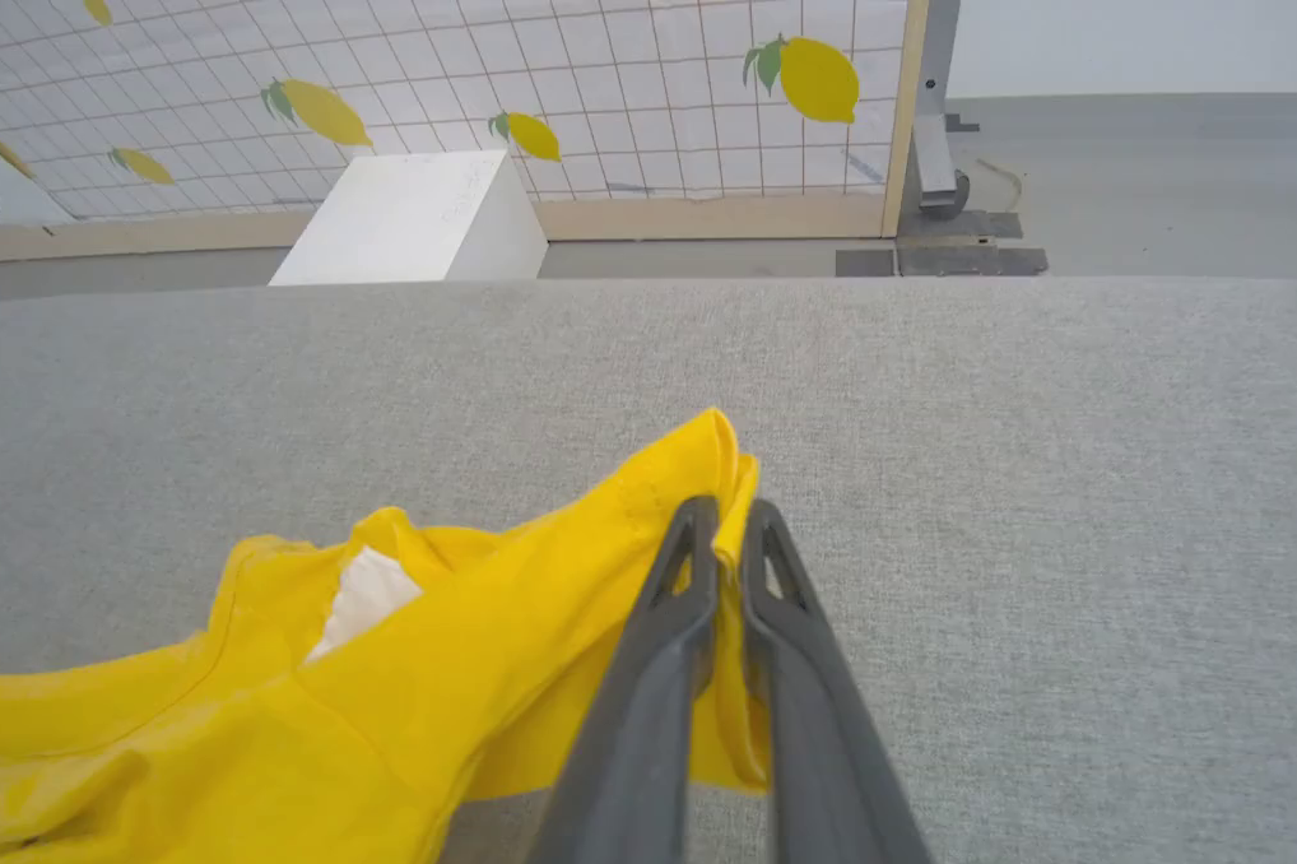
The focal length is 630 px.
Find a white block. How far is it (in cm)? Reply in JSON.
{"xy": [424, 218], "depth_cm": 71.7}
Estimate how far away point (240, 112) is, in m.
0.764
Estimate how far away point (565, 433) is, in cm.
24.7
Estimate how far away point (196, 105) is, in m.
0.760
